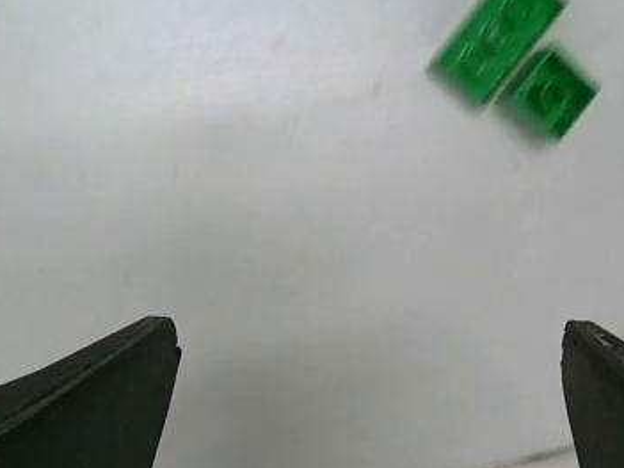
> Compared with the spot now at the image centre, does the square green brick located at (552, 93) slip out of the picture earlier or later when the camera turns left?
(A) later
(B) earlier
B
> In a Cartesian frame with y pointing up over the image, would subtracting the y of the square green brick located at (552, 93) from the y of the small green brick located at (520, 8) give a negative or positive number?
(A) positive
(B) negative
A
